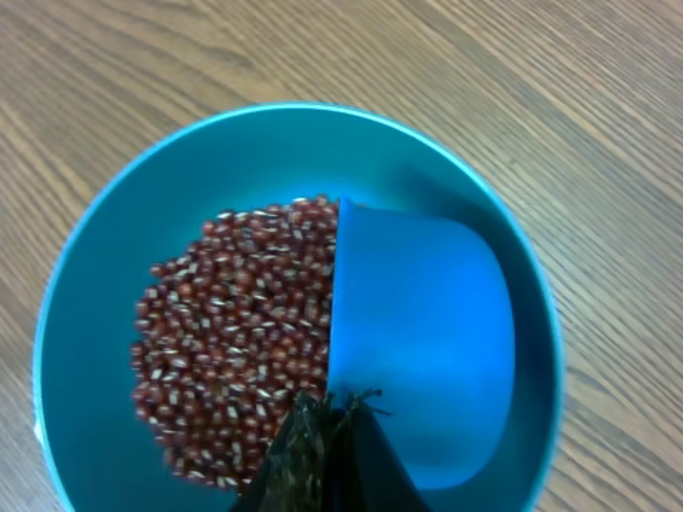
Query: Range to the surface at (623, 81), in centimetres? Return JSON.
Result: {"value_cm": 24.2}
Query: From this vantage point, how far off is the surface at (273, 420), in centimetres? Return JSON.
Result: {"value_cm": 19.2}
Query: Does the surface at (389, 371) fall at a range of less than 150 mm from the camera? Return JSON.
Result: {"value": true}
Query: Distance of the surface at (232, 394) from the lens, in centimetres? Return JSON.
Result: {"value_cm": 19.3}
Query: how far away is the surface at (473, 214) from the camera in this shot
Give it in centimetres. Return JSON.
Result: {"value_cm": 15.1}
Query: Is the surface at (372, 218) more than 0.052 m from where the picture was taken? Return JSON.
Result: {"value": true}
